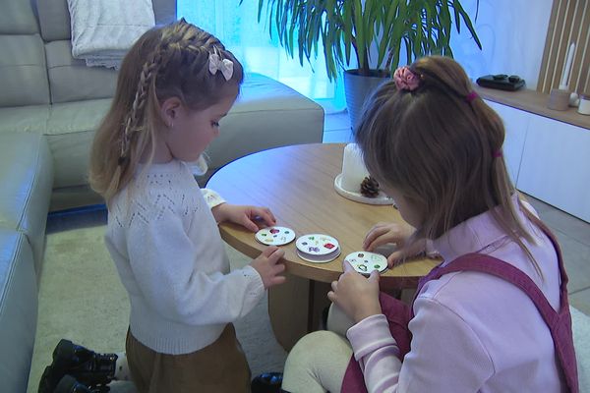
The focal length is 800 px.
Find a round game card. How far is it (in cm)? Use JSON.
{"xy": [320, 257], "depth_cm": 176.7}
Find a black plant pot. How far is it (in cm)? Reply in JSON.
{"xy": [360, 90], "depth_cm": 358.9}
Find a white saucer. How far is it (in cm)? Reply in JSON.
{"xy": [360, 196], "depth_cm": 202.5}
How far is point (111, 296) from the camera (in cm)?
244.8
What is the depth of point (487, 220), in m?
1.456
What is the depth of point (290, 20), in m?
3.585
